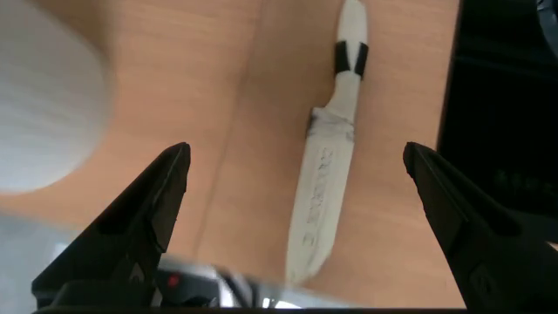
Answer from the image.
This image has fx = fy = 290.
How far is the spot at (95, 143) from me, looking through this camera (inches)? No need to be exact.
11 inches.
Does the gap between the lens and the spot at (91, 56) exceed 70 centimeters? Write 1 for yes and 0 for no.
0
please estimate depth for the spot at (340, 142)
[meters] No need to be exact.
I'd say 0.26 meters.
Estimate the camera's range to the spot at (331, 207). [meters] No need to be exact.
Roughly 0.25 meters.
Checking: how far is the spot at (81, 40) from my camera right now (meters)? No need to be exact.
The camera is 0.29 meters from the spot at (81, 40).
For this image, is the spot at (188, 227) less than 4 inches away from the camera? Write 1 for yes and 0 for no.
0
